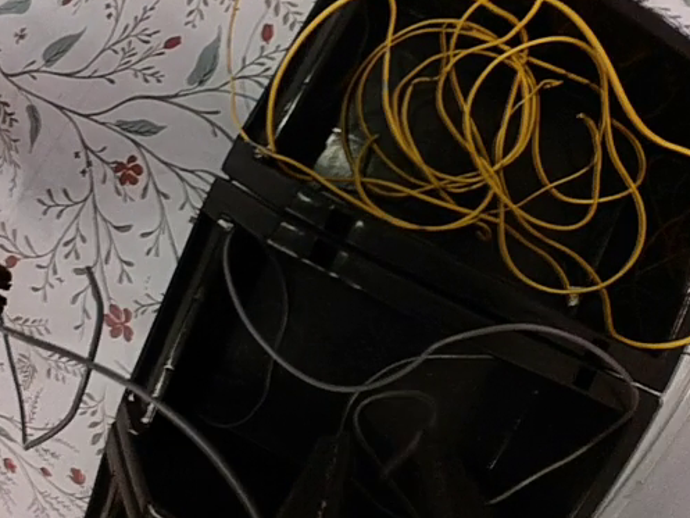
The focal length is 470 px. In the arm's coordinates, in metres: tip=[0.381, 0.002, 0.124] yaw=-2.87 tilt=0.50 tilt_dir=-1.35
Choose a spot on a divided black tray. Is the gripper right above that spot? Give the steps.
Divided black tray: pixel (685, 93)
Spot straight below the gripper: (374, 343)
Error right in the image ≈ 0.118 m
Error up in the image ≈ 0.097 m
Image right, in the arm's axes = (cos(yaw), sin(yaw)) = (cos(-2.87), sin(-2.87)) = (-0.963, -0.268)
Image up, in the arm's axes = (-sin(yaw), cos(yaw)) = (0.268, -0.963)
Move = error right · image right + error up · image up = 0.118 · (-0.963, -0.268) + 0.097 · (0.268, -0.963) = (-0.088, -0.125) m
Goal = tip + move = (0.381, 0.002) + (-0.088, -0.125) = (0.293, -0.123) m
Length of the move = √((-0.088)² + (-0.125)²) = 0.153 m
Lined up (within 0.02 m)? 0.153 ≥ 0.02, so no
